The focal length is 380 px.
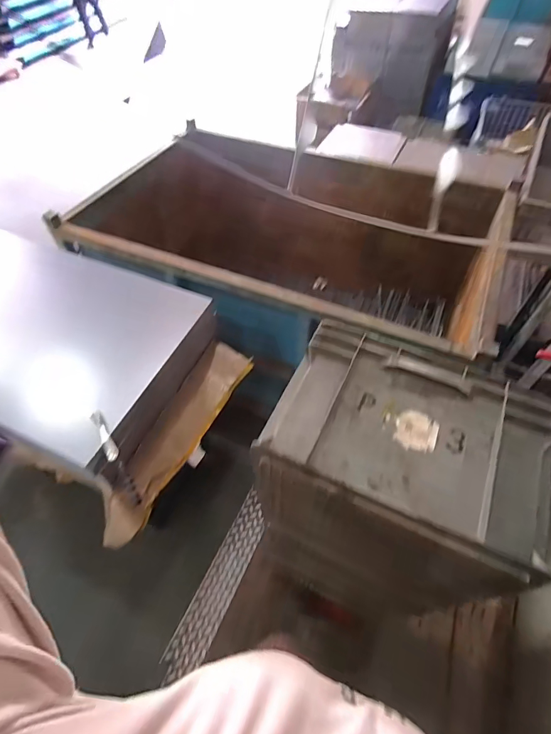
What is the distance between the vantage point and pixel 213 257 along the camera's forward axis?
2.329 metres

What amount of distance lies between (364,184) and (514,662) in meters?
1.899

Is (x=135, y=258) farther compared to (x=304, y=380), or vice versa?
(x=135, y=258)

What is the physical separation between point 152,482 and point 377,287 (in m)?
1.609

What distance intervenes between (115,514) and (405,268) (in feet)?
6.088

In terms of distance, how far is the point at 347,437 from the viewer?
22.07 inches

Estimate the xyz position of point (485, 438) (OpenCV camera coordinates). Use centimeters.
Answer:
(30.3, 10.4, 54.8)

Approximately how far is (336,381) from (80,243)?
1.448 meters

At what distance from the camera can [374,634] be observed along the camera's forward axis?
3.848ft

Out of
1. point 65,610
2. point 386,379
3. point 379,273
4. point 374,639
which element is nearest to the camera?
point 386,379

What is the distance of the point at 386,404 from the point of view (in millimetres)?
586

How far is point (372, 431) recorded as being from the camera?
0.565 m

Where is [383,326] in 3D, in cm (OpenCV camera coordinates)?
(32.4, -12.2, 114.1)

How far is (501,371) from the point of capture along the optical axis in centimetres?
191.8

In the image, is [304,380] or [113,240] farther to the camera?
[113,240]

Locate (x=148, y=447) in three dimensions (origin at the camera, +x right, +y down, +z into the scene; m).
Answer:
(-0.377, 0.239, 1.126)

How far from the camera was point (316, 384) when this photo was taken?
0.605 meters

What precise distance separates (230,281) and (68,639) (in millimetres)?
1125

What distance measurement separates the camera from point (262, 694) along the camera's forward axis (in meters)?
0.238

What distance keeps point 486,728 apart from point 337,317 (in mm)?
1239

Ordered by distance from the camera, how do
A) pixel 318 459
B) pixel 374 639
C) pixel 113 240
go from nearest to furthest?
pixel 318 459 < pixel 374 639 < pixel 113 240

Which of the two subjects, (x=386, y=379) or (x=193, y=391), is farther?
(x=193, y=391)

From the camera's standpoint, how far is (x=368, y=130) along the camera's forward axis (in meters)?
2.399
